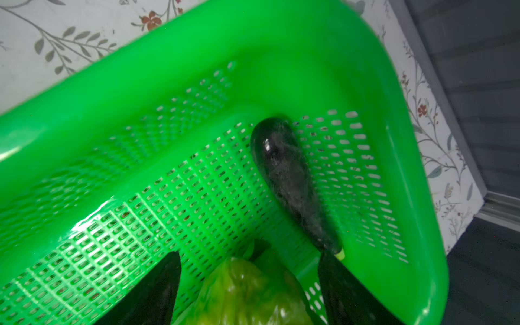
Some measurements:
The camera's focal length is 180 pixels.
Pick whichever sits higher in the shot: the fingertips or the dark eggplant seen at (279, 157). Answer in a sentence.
In the shot, the dark eggplant seen at (279, 157) appears higher than the fingertips.
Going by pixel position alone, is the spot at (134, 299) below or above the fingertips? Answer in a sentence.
In the image, the spot at (134, 299) is below the fingertips.
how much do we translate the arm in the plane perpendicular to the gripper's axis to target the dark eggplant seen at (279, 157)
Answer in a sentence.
The end effector points straight at the dark eggplant seen at (279, 157) after shifting 2.4 centimeters right and 2.5 centimeters up.
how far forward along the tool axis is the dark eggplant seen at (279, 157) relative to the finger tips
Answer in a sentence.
Depth-wise, along the approach, the dark eggplant seen at (279, 157) lies in front of the fingers by 6.4 centimeters.
